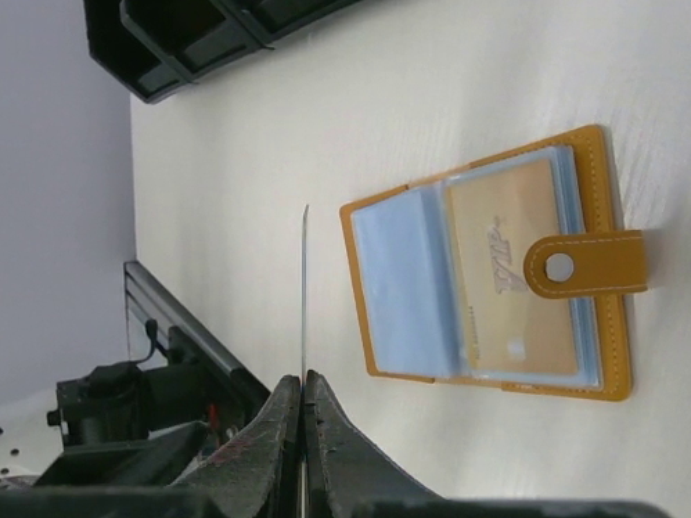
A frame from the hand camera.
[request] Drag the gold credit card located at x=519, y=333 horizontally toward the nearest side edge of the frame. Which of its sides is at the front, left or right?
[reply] right
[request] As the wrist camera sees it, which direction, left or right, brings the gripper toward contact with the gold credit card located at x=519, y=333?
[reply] right
